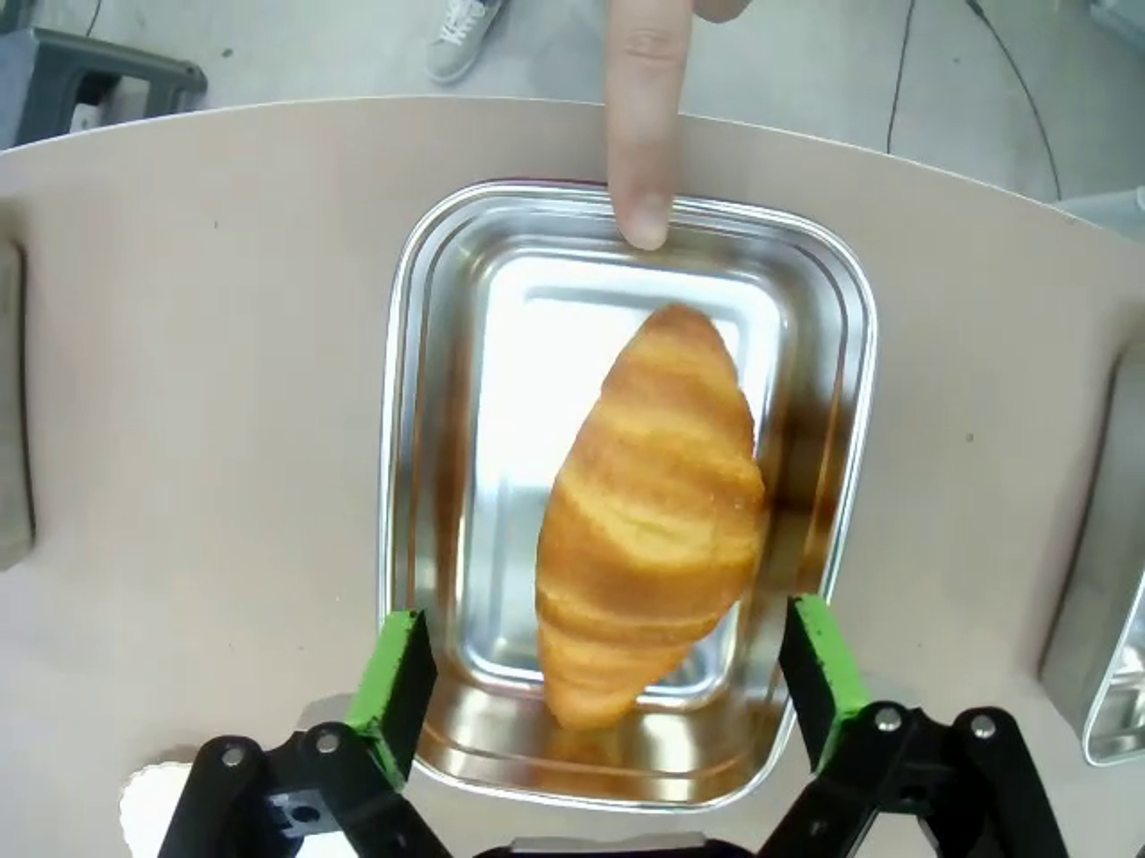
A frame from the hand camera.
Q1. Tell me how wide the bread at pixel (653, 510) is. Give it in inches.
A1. 2.6 in

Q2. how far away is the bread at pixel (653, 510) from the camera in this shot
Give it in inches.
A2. 6.9 in

